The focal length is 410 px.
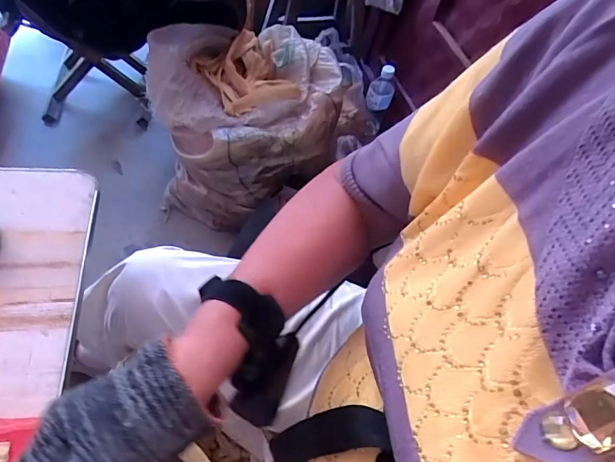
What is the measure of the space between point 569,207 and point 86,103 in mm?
1190

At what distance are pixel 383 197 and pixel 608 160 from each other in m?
0.142

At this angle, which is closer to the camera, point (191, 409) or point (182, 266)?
point (191, 409)

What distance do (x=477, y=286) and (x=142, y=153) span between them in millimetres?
1023

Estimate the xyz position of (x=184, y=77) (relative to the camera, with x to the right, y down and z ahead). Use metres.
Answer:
(-0.232, -0.286, 0.750)

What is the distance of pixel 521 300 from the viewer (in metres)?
0.185

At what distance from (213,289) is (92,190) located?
22.7 centimetres

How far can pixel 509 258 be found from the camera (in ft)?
0.645

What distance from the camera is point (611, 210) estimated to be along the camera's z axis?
166 mm

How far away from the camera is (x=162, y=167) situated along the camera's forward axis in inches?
41.45

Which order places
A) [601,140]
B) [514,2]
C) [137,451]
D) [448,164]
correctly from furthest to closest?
[514,2] > [448,164] > [137,451] > [601,140]

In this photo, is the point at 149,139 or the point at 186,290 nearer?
the point at 186,290

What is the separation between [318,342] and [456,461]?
24.9 centimetres

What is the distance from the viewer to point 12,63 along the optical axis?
1.179 meters

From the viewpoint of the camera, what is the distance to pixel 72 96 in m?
1.065

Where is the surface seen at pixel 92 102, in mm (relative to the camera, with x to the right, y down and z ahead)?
(-596, -353, 1072)

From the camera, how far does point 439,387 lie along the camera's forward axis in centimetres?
20.4

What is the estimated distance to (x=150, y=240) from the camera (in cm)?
93.0

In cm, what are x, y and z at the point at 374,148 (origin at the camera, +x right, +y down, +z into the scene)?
(4.7, -6.0, 30.8)

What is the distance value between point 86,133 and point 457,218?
45.03 inches

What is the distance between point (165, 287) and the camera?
1.343ft

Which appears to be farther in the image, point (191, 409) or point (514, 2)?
point (514, 2)

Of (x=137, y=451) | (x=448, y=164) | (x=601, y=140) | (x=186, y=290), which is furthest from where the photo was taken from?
(x=186, y=290)
